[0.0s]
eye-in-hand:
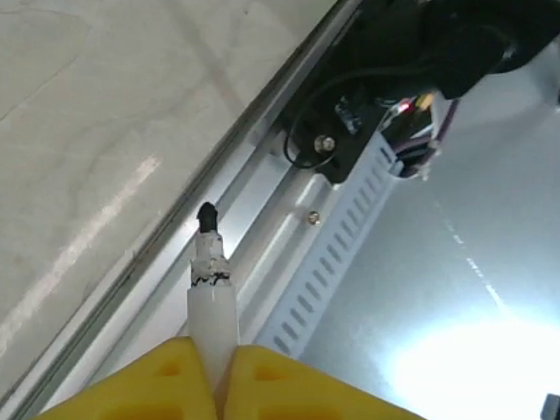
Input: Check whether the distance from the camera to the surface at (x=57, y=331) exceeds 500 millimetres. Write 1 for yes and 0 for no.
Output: 0
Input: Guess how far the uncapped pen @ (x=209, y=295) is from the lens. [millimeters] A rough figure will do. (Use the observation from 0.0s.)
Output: roughly 88 millimetres
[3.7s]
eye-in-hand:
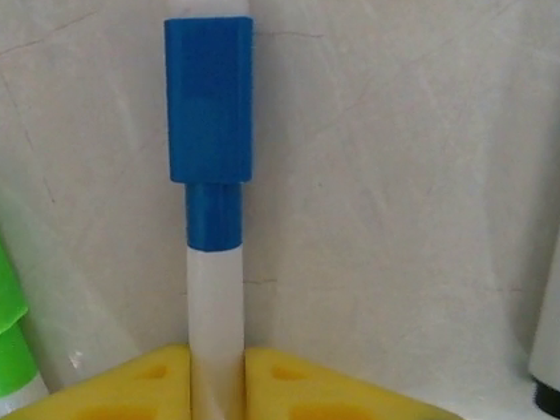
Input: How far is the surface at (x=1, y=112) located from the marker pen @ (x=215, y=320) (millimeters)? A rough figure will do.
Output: roughly 50 millimetres
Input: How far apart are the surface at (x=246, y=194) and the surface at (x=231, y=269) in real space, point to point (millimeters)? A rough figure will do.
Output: roughly 13 millimetres
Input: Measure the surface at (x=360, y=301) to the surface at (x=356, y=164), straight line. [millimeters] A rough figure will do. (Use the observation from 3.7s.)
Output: roughly 24 millimetres
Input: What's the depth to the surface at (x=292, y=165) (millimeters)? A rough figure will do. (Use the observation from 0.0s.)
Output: roughly 360 millimetres
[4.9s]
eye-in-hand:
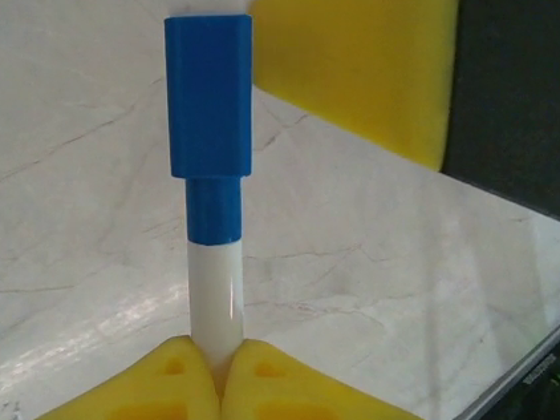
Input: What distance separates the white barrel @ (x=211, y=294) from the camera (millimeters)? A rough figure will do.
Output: roughly 83 millimetres
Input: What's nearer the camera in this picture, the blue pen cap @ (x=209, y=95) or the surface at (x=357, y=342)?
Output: the blue pen cap @ (x=209, y=95)
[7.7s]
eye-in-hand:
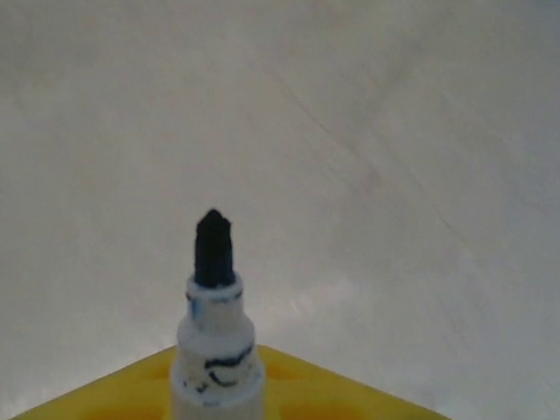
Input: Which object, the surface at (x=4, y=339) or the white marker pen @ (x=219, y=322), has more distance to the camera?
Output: the surface at (x=4, y=339)
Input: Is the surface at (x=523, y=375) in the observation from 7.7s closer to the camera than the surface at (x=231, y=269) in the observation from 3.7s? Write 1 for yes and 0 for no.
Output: 0
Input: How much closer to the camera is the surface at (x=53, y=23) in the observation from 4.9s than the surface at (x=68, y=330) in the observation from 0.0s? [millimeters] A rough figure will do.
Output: 77 millimetres
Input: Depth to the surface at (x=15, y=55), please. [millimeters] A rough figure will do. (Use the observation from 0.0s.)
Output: roughly 233 millimetres
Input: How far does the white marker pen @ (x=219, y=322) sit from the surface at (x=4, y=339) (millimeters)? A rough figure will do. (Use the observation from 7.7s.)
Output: roughly 138 millimetres
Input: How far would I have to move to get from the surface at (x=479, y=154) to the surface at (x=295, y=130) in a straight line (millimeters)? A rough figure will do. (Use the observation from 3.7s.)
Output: roughly 30 millimetres
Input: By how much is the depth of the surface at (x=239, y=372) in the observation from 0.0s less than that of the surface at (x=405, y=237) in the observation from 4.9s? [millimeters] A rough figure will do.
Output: 248 millimetres
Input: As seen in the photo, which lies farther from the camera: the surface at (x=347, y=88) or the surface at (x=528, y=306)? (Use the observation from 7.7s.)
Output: the surface at (x=528, y=306)
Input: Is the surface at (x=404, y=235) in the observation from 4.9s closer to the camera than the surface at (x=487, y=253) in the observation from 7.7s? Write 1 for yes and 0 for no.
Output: 0
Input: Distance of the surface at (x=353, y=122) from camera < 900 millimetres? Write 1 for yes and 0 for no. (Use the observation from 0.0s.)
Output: 1
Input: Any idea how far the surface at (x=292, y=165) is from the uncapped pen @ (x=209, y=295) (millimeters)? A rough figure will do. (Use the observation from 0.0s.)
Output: roughly 276 millimetres
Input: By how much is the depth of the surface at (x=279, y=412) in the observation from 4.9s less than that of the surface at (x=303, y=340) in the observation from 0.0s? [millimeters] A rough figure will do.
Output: 295 millimetres
